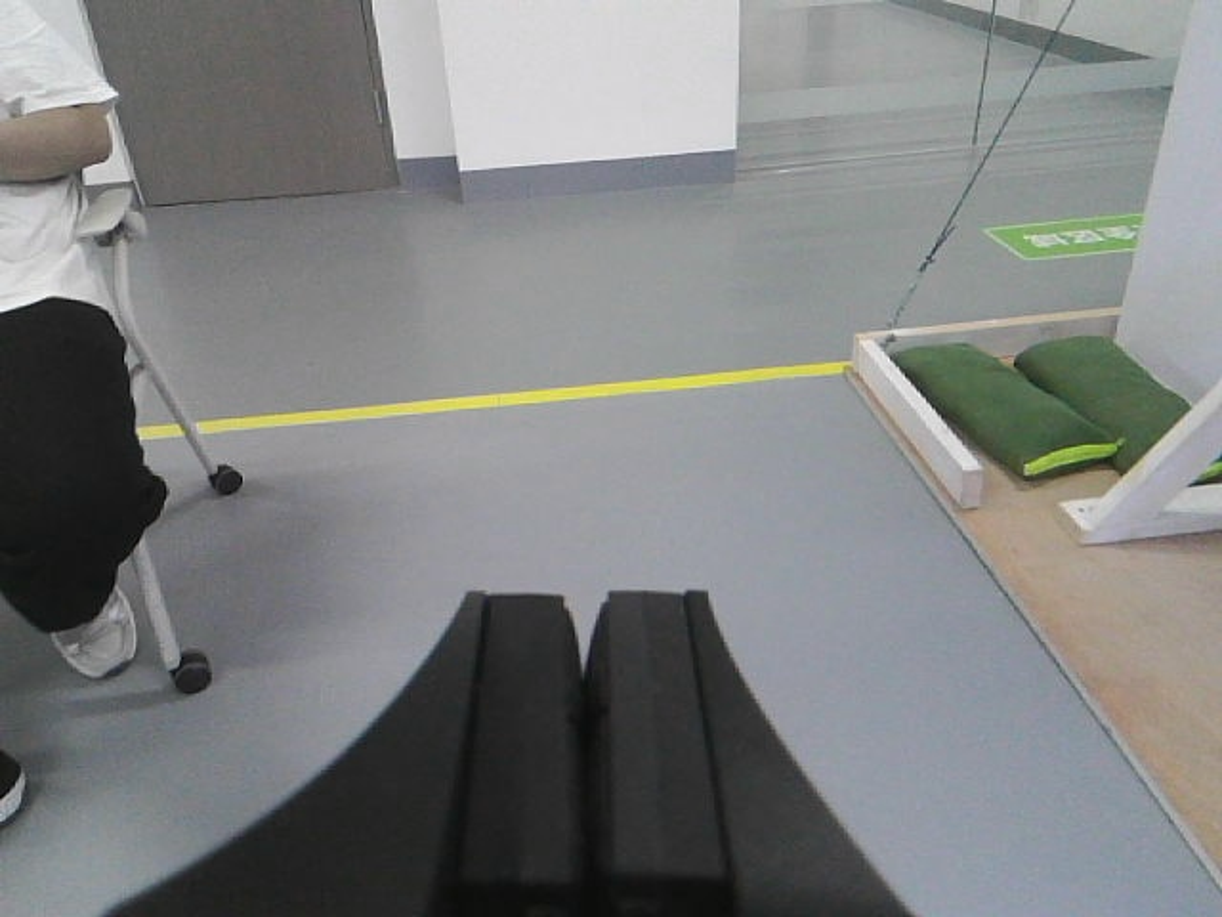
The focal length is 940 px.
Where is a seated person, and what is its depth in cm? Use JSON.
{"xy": [58, 384], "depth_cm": 108.6}
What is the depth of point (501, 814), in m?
0.090
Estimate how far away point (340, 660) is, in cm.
139.7
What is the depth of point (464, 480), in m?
1.793
